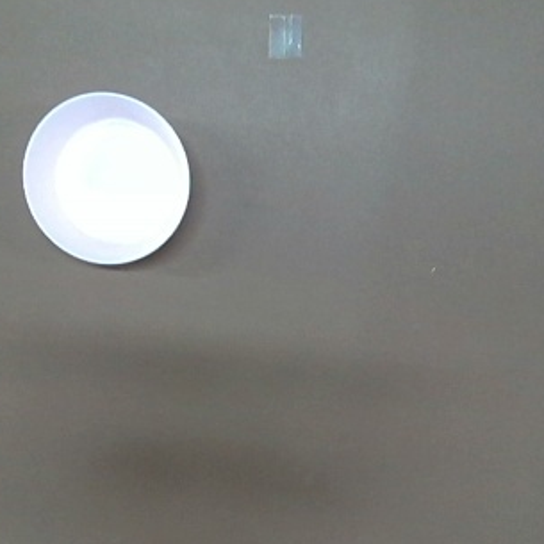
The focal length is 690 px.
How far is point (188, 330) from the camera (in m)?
0.561
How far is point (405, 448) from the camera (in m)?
0.580
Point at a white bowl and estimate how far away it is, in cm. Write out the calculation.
Pixel: (106, 159)
Endpoints: (106, 93), (106, 264)
Apparent size = 264 - 93 = 171 px
True size ~ 12.3 cm
Depth = focal length * true size / apparent size = 690 * 12.3 / 171 = 49.6 cm
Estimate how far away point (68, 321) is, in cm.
56.1
